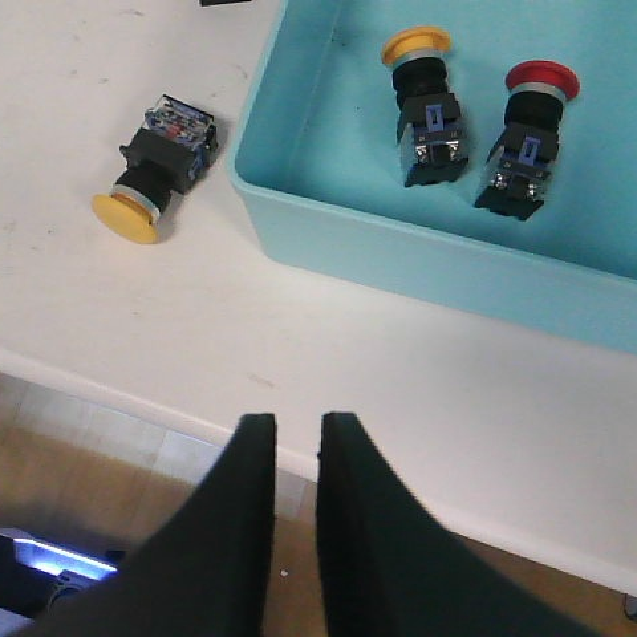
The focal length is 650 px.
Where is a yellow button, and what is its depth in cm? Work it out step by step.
Position in the image: (124, 215)
Endpoints: (94, 196), (157, 238)
Size in pixels = sqrt((157 - 94)^2 + (238 - 196)^2) = 76 px
Actual size ≈ 3.8 cm
Depth = focal length * actual size / size in pixels = 650 * 3.8 / 76 = 32.5 cm
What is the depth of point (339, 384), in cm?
34.4
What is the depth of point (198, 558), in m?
0.071
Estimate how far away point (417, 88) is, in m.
0.352
